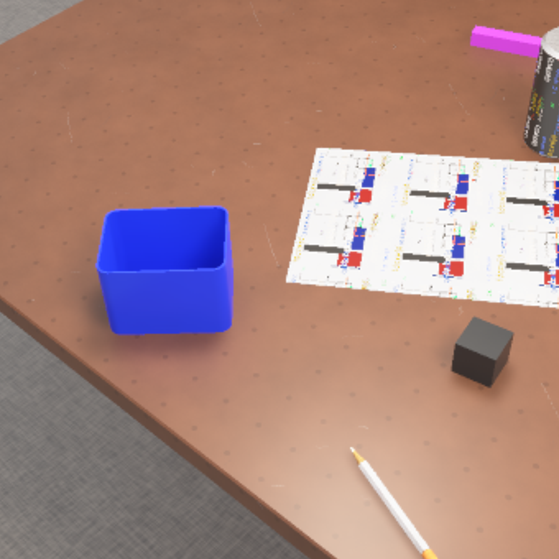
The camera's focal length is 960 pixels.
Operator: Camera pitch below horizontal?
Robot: around 45 degrees
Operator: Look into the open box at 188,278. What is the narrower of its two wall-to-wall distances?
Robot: around 3.2 inches
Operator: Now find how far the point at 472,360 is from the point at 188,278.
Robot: around 9.8 inches
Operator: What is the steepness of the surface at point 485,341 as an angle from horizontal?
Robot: around 0 degrees
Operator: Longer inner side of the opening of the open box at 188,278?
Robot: around 4.3 inches
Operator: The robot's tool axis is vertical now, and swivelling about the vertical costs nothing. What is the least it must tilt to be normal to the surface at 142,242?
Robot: around 90 degrees
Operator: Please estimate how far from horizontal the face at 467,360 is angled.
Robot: around 90 degrees
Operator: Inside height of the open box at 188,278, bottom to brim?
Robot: around 3.0 inches
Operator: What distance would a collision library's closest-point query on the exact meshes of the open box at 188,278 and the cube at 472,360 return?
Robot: around 7.8 inches
